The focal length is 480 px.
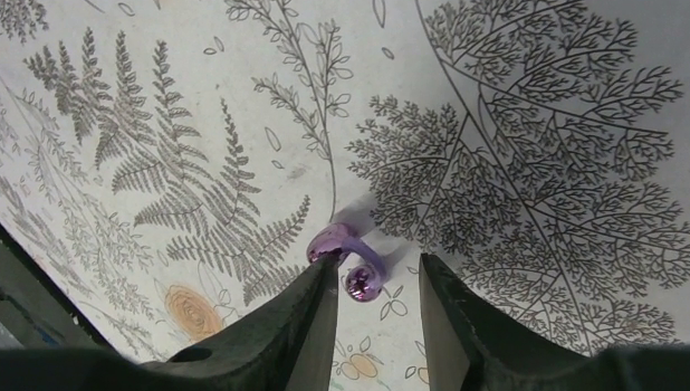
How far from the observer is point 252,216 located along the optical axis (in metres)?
0.188

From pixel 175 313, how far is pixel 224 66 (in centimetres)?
15.2

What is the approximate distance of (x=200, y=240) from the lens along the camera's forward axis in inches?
8.41

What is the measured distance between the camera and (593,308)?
5.15 inches

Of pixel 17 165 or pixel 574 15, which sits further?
pixel 17 165

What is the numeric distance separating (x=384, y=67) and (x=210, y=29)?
0.200ft

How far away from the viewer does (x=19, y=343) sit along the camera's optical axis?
41.7 centimetres

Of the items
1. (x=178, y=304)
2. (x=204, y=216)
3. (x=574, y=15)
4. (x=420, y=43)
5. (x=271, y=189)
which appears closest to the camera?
(x=574, y=15)

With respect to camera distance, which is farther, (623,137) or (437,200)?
(437,200)

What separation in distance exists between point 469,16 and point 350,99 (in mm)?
42

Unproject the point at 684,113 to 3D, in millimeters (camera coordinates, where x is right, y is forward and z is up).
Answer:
(73, 98, 18)

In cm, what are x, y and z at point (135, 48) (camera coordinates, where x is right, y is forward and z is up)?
(-7.4, 17.7, 5.2)

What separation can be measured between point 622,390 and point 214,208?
0.596ft

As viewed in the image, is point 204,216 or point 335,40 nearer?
point 335,40

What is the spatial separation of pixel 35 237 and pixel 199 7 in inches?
8.78

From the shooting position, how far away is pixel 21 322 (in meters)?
0.382

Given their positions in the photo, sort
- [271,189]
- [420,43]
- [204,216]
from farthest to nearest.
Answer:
[204,216], [271,189], [420,43]

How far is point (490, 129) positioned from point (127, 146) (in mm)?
154

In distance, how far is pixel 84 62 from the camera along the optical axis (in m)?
0.196

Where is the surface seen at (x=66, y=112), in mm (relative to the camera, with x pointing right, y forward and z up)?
(-121, 219, 36)

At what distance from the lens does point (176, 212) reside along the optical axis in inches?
8.38

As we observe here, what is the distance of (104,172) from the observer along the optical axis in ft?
0.747

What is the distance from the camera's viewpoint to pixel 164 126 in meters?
0.189
